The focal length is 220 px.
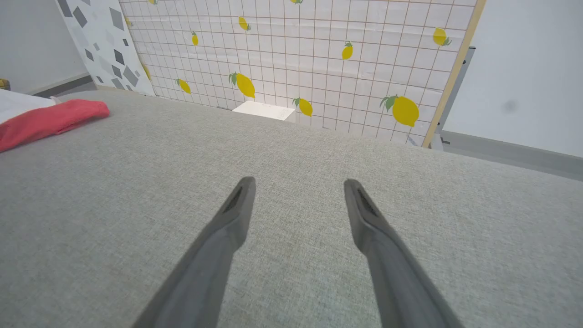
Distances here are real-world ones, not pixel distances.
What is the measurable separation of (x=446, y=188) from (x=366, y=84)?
0.58 metres

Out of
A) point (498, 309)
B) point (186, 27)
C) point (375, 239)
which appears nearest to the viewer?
point (375, 239)

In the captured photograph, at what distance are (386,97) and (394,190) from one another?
589 millimetres

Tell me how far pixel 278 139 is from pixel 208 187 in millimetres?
104

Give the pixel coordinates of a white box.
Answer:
(264,110)

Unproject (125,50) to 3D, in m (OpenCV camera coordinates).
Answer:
(-0.792, -0.538, 1.038)

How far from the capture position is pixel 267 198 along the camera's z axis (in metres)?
0.19

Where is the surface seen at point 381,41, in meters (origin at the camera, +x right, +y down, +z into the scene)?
(0.252, -0.338, 0.617)

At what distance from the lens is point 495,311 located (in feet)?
0.38

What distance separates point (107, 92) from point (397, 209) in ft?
1.86

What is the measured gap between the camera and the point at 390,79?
0.66m

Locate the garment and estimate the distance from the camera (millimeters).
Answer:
(50, 120), 269 millimeters

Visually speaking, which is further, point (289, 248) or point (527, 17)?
point (527, 17)

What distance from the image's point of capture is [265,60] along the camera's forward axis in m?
0.79

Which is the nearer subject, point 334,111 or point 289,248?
point 289,248

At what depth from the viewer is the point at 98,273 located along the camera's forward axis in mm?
136

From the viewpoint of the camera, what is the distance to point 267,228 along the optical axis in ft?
0.53

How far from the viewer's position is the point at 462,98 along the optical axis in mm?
775

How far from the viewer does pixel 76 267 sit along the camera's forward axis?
0.458ft
